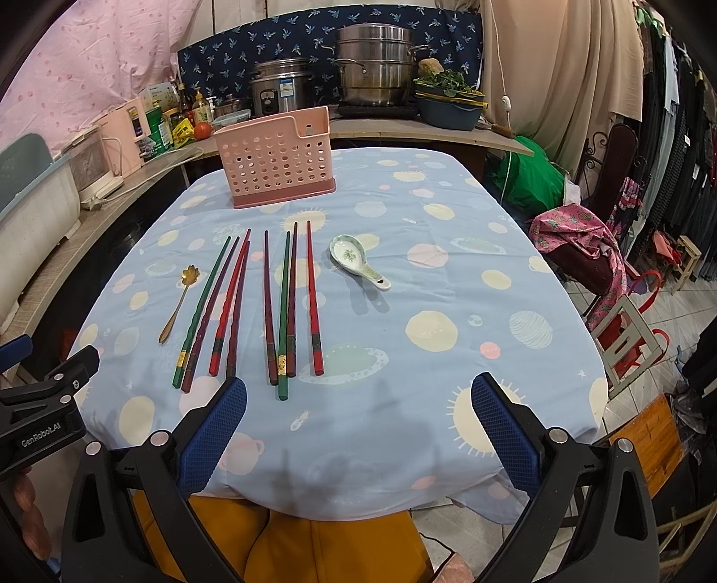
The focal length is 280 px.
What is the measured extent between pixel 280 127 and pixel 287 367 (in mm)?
348

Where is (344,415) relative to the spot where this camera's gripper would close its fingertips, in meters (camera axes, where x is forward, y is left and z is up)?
(0.068, 0.013, -0.050)

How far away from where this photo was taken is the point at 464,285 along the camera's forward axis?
285 mm

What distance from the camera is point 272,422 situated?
0.636 feet

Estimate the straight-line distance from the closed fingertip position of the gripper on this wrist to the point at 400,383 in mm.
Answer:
95

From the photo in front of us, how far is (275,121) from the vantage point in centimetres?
33.9

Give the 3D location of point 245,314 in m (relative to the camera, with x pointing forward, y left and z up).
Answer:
(0.271, 0.119, -0.014)

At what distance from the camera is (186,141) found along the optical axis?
806 millimetres

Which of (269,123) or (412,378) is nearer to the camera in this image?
(412,378)

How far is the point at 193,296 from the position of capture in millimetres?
293

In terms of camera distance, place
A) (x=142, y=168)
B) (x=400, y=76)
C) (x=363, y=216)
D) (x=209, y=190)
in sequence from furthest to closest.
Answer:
(x=400, y=76), (x=142, y=168), (x=209, y=190), (x=363, y=216)

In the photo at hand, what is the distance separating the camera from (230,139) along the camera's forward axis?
347 mm

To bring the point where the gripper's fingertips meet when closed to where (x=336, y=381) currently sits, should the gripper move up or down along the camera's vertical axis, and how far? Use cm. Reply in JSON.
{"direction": "down", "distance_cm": 2.8}

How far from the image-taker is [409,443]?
180mm

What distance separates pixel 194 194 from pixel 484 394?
673 millimetres

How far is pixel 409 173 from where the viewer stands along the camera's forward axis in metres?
0.504

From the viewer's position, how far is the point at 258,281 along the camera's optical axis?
0.304m

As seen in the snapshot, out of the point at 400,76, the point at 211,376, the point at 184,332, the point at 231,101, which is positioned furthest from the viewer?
the point at 231,101

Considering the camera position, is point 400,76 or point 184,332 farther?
point 400,76

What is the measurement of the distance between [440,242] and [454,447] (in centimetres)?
24.5

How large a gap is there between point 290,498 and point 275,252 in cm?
28.0

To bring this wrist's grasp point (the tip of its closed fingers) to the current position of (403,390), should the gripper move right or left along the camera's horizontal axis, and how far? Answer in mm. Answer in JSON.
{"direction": "right", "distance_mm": 32}

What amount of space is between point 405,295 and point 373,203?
195mm

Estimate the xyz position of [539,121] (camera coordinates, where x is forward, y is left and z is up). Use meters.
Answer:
(0.916, -0.863, 0.864)

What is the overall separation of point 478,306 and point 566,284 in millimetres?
1490

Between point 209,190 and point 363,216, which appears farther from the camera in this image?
point 209,190

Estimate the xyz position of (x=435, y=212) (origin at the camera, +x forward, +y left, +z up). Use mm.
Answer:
(389, -112, 132)
